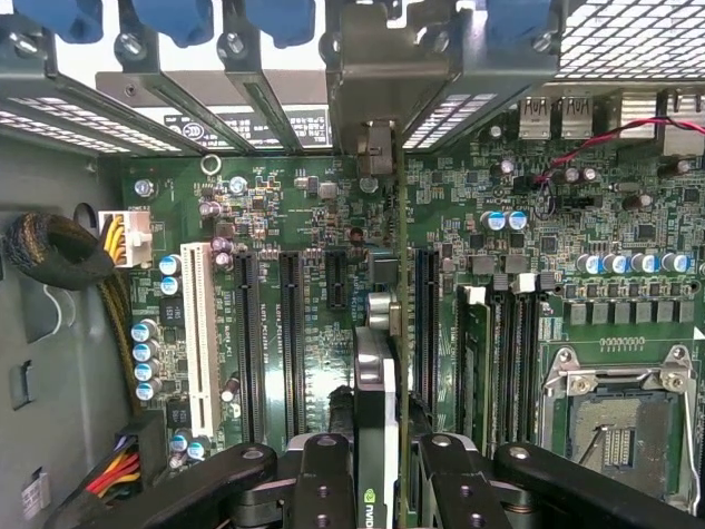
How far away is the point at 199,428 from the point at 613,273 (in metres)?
0.202

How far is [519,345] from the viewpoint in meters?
0.205

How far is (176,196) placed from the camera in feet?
0.639

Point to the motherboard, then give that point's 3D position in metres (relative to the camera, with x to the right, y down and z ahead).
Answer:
[521, 255], at (0.077, -0.004, 0.199)

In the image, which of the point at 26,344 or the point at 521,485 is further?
the point at 26,344

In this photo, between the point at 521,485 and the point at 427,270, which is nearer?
the point at 521,485

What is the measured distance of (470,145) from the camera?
196mm

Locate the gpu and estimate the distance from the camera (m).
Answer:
(375, 410), 0.123 m

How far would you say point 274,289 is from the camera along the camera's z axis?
20.0 cm

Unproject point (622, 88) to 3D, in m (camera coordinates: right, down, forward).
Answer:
(0.101, -0.066, 0.163)

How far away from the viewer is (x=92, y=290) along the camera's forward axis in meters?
0.182

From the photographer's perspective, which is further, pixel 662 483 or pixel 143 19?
pixel 662 483

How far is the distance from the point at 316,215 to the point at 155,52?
0.379ft

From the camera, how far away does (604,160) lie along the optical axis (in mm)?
198

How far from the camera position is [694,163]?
7.89 inches

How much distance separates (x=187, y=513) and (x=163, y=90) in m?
0.089

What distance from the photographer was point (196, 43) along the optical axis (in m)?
0.083

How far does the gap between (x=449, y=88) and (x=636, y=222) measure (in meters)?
0.152

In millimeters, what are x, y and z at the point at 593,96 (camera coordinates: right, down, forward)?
(95, -66, 172)
